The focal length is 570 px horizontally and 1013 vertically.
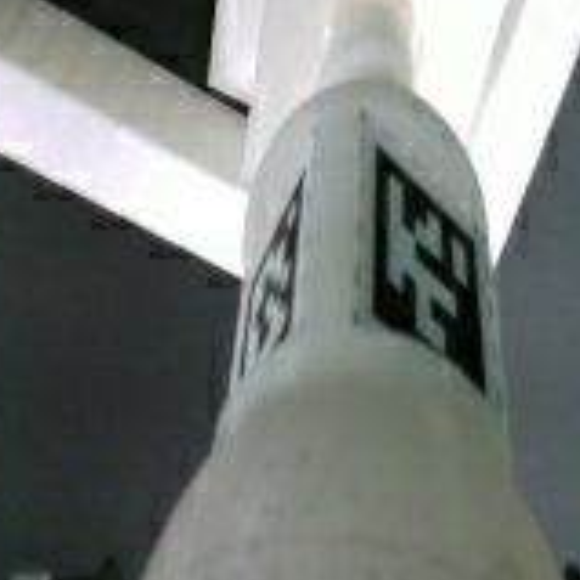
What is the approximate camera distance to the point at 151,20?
208 millimetres

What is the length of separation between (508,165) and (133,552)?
8.80 inches

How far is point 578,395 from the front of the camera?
0.850 ft

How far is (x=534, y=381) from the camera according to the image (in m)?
0.257

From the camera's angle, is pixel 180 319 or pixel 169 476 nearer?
pixel 180 319

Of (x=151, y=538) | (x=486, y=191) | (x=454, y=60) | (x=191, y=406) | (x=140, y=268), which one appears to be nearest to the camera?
(x=454, y=60)

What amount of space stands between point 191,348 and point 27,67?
0.100 meters

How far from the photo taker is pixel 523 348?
0.251 metres

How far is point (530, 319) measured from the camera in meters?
0.246

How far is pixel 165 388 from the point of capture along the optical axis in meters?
0.269

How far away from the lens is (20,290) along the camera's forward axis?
0.252m

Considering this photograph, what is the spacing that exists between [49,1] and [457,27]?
14.0cm

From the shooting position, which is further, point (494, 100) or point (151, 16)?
point (151, 16)

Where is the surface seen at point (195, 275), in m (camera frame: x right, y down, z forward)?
(-0.040, -0.003, 0.246)

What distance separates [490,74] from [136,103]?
0.116 m

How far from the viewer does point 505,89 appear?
0.178 meters

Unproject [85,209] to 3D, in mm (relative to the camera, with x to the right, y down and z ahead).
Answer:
(-83, -18, 237)
